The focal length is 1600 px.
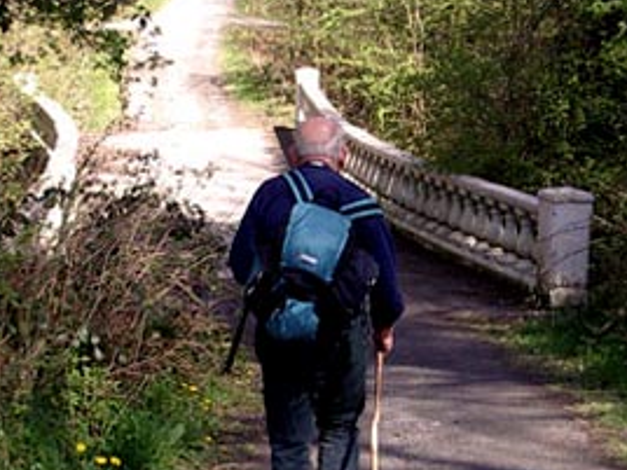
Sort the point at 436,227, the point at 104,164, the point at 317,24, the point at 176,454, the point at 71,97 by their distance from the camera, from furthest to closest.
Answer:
the point at 317,24
the point at 71,97
the point at 436,227
the point at 104,164
the point at 176,454

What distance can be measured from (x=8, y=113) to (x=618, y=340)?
722cm

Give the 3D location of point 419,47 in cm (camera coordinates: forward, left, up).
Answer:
(2206, -147, 258)

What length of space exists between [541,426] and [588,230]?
416 cm

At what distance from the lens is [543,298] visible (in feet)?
45.0

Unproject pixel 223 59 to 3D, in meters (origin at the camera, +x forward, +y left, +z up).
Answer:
(36.38, 2.03, 3.97)

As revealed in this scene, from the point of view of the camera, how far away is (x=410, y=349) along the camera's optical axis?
12040 millimetres

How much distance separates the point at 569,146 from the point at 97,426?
7724mm

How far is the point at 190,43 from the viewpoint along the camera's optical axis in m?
39.4

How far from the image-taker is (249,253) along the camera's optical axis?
6551mm

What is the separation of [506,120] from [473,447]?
7648mm

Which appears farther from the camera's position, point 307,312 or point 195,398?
point 195,398

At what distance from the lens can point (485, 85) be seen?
1630 centimetres

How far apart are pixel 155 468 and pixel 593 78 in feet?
25.7

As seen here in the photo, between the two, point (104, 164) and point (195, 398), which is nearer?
point (195, 398)

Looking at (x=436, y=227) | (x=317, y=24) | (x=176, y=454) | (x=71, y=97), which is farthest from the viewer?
(x=317, y=24)

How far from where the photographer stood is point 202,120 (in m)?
29.2

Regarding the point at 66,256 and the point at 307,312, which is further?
the point at 66,256

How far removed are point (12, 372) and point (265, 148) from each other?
18745 mm

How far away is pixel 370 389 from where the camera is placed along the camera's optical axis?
34.5ft

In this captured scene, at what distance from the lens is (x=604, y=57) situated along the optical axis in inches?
550

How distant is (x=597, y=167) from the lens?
14.5 metres

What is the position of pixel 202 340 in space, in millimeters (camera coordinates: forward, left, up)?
(10101, 698, -663)
